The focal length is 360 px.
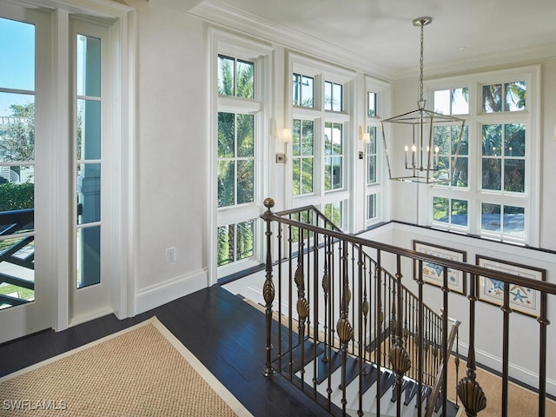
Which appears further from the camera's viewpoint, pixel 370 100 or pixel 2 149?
pixel 370 100

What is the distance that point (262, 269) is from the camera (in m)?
3.74

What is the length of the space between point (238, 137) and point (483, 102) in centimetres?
365

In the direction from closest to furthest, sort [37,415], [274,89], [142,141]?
[37,415] → [142,141] → [274,89]

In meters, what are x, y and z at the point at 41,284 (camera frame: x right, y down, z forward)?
(-1.67, 0.54, 2.52)

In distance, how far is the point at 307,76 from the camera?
4.39 meters

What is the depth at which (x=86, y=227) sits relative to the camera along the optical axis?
2678 mm

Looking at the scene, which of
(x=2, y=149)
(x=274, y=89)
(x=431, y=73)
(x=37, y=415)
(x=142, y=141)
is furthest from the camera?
(x=431, y=73)

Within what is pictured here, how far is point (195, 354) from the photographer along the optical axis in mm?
2295

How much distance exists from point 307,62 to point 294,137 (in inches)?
33.7

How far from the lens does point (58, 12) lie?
236cm

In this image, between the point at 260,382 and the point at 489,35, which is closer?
the point at 260,382

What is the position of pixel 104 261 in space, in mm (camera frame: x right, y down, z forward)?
(-1357, 412, 2789)

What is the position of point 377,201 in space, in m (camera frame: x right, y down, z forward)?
(1.65, -0.12, 5.90)

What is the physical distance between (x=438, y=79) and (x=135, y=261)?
4898 mm

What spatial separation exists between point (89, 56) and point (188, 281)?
1.92 meters

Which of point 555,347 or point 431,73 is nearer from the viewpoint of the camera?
point 555,347

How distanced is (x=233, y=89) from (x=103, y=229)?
5.83 ft

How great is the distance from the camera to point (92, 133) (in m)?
2.67

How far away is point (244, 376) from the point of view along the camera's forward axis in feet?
6.87

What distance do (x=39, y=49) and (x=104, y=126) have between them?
62 centimetres

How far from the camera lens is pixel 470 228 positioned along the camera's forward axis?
17.1 ft

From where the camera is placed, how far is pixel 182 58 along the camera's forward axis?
2.93 m
